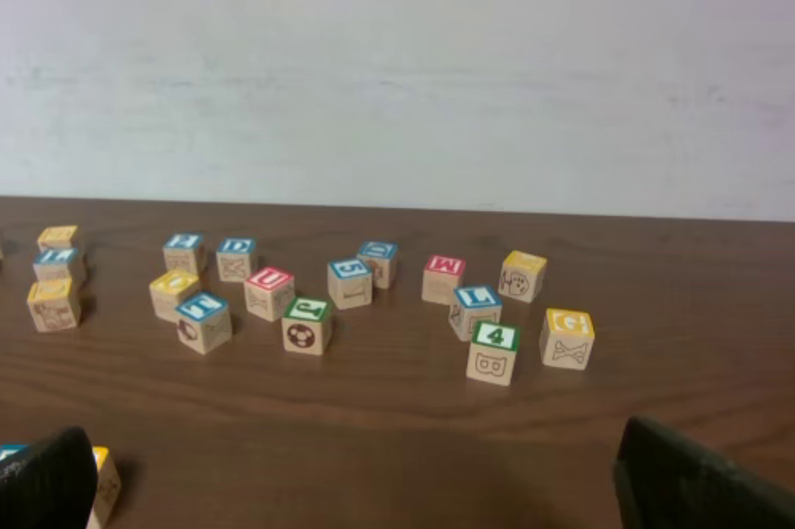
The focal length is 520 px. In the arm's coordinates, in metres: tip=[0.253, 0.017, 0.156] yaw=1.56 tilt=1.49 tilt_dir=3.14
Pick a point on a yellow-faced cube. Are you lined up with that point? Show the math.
Yellow-faced cube: at (177, 285)
Spot straight below the gripper: below the image
Gap right in the image ≈ -0.141 m
Gap up in the image ≈ 0.294 m
Image right, in the arm's axes = (cos(yaw), sin(yaw)) = (cos(1.56), sin(1.56)) = (0.011, 1.000)
Image up, in the arm's axes = (-sin(yaw), cos(yaw)) = (-1.000, 0.011)
Move = gap right × image right + gap up × image up = -0.141 × (0.011, 1.000) + 0.294 × (-1.000, 0.011) = (-0.296, -0.138) m
Target = tip + move = (0.253, 0.017) + (-0.296, -0.138) = (-0.043, -0.121) m
Length of the move = √((-0.296)² + (-0.138)²) = 0.327 m
Lined up (within 0.02 m)? 0.327 ≥ 0.02, so no
